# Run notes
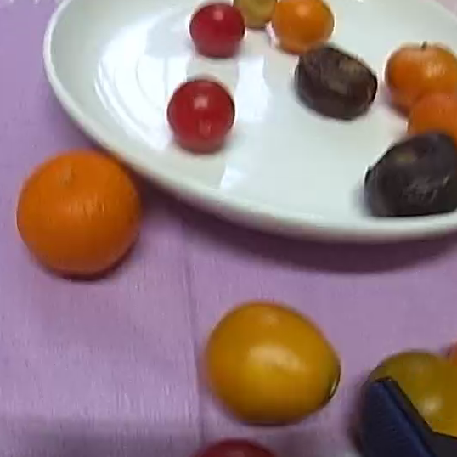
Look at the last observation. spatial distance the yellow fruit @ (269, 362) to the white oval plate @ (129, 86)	16.5 centimetres
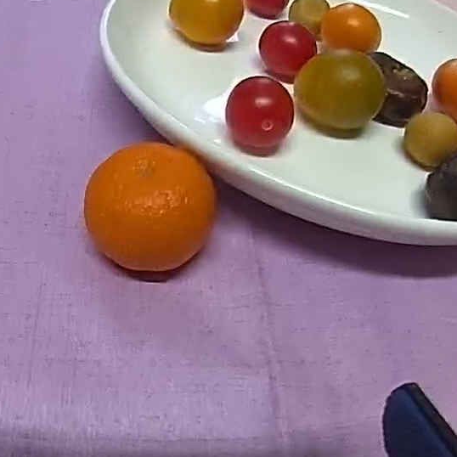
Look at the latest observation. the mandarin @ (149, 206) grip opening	4.5 centimetres
